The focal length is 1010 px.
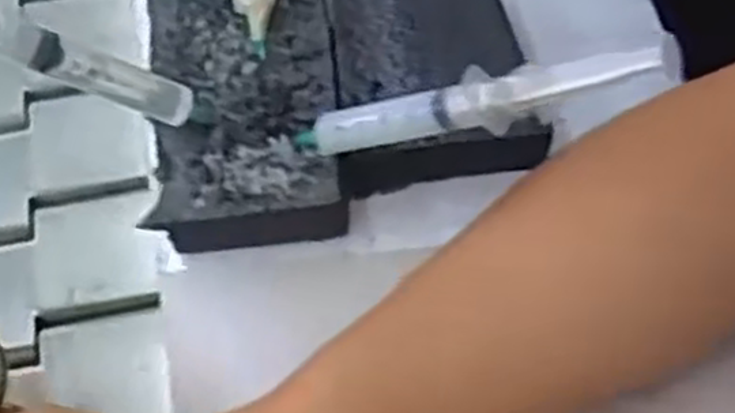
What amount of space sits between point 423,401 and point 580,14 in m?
0.23

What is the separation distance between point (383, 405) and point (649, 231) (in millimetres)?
116

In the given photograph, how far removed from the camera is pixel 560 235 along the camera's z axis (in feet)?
1.17

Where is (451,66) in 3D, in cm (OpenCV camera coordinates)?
(3.7, -6.1, 44.1)

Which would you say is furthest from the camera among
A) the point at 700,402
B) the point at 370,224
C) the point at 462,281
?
the point at 370,224

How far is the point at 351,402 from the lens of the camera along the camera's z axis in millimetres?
341

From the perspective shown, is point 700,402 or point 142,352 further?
point 142,352

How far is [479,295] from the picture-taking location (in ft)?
1.15

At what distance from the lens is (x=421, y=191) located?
450 mm

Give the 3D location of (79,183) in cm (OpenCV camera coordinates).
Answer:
(-14.7, -1.2, 52.4)

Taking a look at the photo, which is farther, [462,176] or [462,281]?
[462,176]

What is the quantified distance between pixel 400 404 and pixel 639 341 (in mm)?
99

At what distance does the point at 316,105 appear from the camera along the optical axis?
0.43 m

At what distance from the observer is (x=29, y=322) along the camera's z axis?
490mm

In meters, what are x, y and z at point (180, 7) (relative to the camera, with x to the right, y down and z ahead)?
(-0.084, -0.089, 0.457)

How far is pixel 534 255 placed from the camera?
355 millimetres

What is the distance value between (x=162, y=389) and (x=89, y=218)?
0.10 metres

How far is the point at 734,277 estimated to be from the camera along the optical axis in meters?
0.38

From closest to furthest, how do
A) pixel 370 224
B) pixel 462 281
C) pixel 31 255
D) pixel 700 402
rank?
pixel 462 281, pixel 700 402, pixel 370 224, pixel 31 255

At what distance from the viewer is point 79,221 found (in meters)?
0.51

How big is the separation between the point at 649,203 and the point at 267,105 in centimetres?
16.8

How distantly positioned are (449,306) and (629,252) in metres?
0.07

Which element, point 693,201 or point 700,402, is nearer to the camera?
point 693,201
